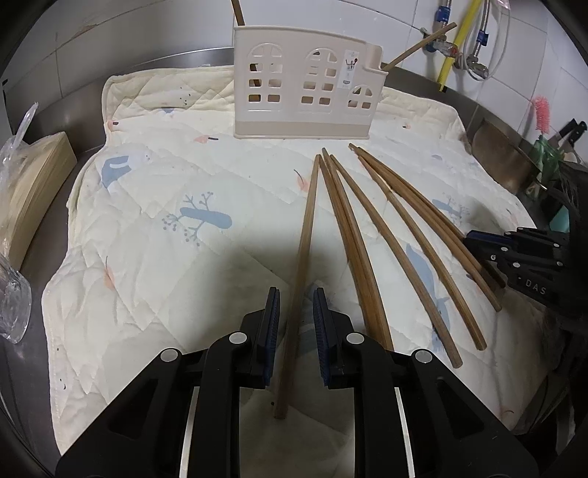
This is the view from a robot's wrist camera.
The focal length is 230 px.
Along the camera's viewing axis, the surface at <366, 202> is 0.20m out.
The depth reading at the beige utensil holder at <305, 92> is 0.22m.
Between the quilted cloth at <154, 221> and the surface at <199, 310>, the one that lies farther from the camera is the quilted cloth at <154, 221>.
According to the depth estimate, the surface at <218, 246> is 0.16m from the camera.
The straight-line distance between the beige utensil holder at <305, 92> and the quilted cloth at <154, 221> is 0.21m.
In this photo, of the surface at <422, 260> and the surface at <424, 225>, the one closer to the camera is the surface at <422, 260>.
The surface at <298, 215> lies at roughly 0.19m from the camera.
